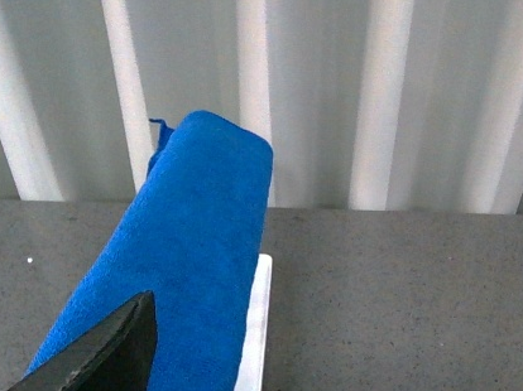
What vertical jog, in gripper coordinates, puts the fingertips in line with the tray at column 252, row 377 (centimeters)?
down 27.5
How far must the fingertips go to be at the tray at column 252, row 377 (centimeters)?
36.1
